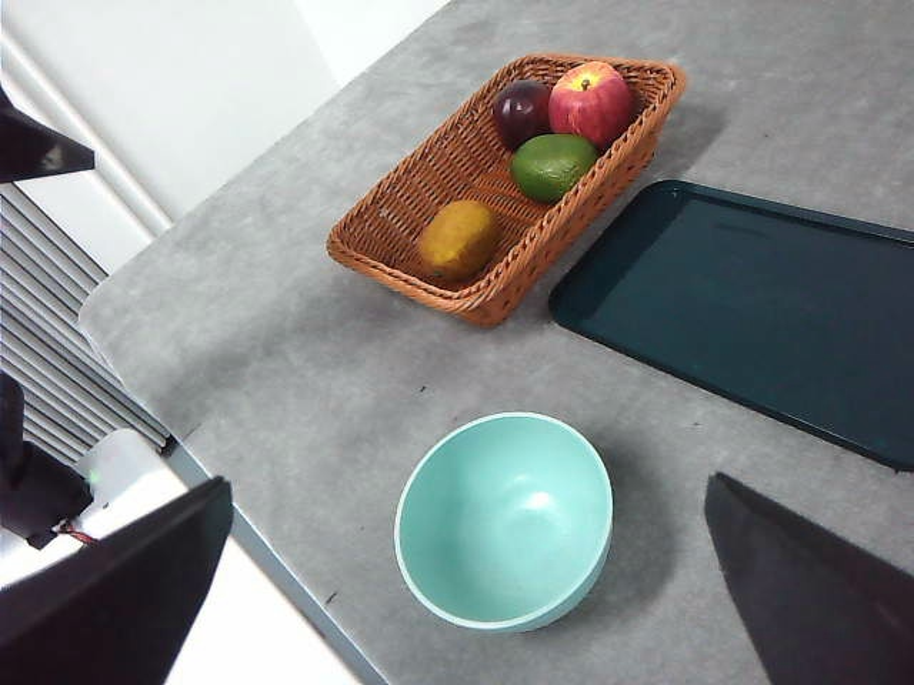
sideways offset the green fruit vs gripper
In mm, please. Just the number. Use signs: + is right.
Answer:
+67
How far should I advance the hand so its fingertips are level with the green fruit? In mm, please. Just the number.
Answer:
423
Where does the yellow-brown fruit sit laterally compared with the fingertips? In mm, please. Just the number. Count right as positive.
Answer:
-9
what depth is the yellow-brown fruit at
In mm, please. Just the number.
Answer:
504
